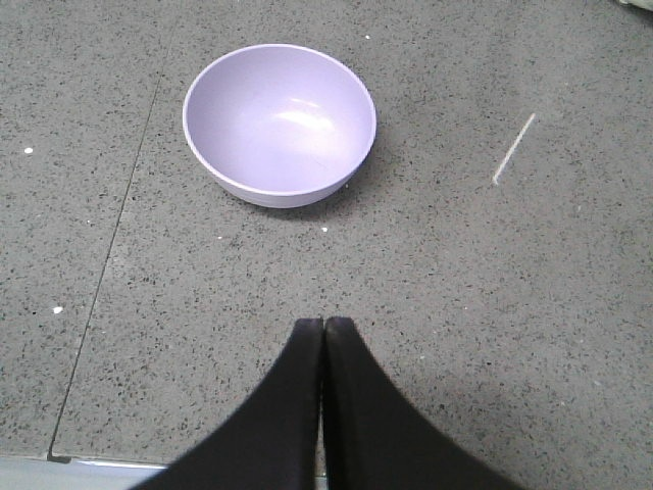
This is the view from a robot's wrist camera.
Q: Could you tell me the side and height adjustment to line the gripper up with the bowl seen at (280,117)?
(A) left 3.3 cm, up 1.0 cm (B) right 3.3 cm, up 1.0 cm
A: A
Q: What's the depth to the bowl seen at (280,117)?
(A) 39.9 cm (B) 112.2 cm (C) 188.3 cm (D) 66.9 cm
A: A
